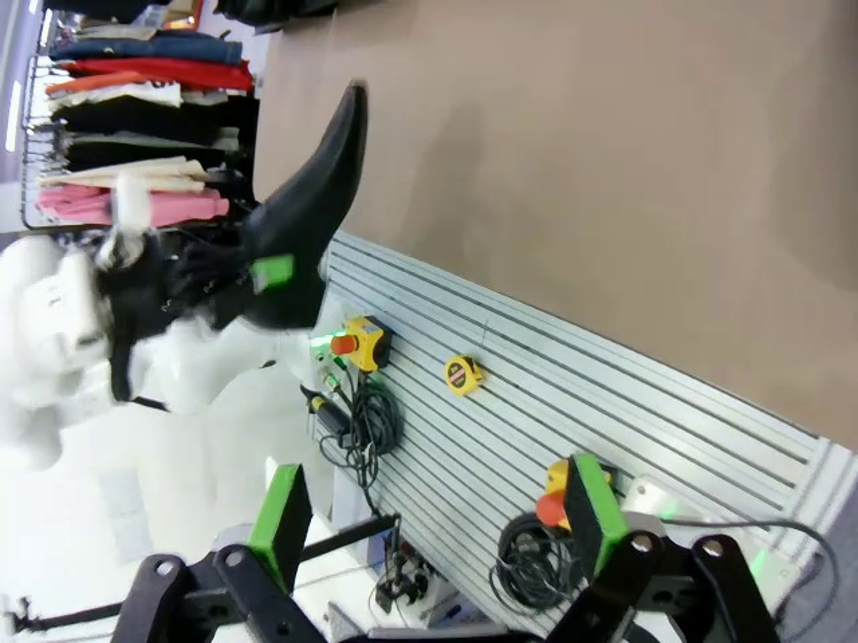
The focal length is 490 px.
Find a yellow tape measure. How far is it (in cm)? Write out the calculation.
Pixel: (463, 375)
Endpoints: (454, 356), (470, 392)
Size in pixels = √((470 - 454)² + (392 - 356)²) = 39 px
Actual size ≈ 5.9 cm
Distance = focal length · actual size / size in pixels = 490 · 5.9 / 39 = 74.1 cm
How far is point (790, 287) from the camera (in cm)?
28.3
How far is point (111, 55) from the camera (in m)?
1.258
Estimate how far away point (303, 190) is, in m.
0.436
